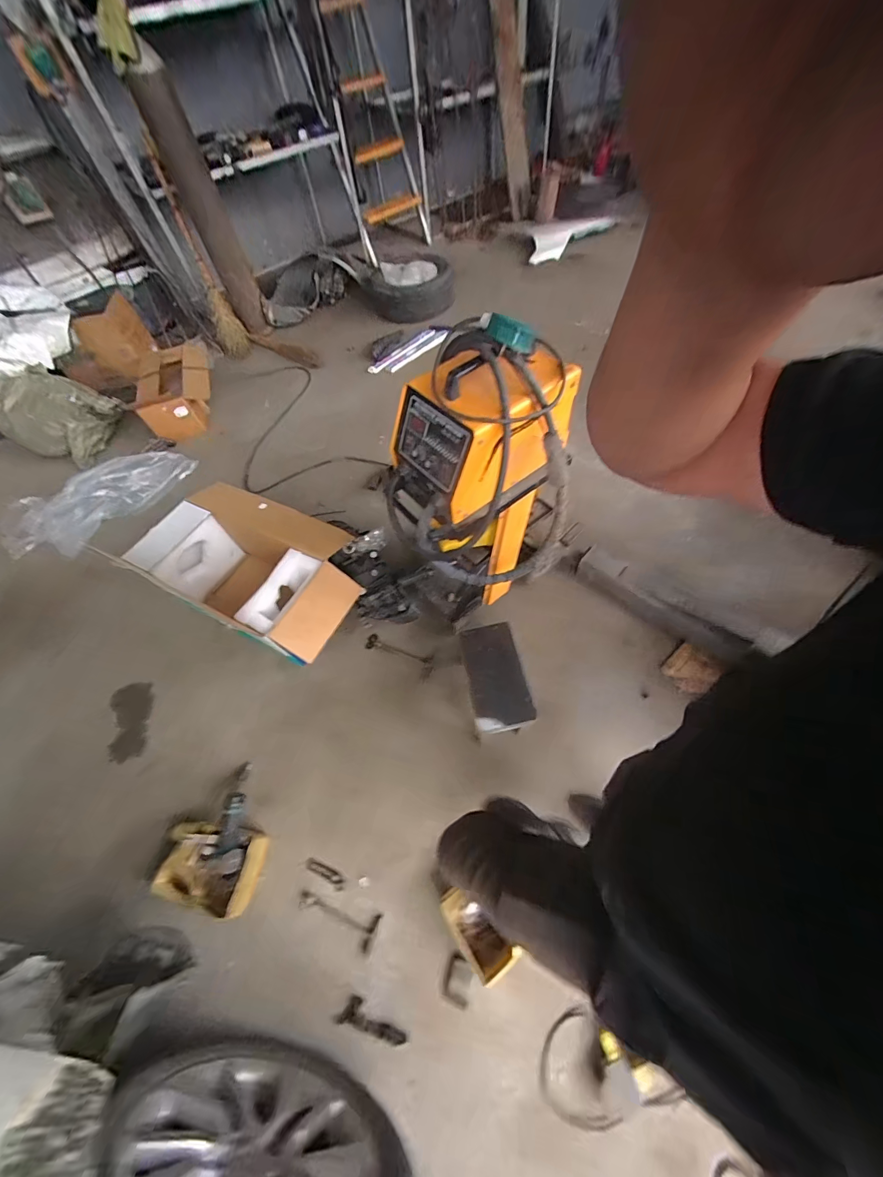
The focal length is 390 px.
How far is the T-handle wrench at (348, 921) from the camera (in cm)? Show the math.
Opposite edges: (299, 901), (379, 927)
Actual size parallel to the image plane ≈ 24.1 cm
Apparent size = √((379 - 299)² + (927 - 901)²) = 84 px
Depth = focal length · actual size / apparent size = 390 · 24.1 / 84 = 111.9 cm
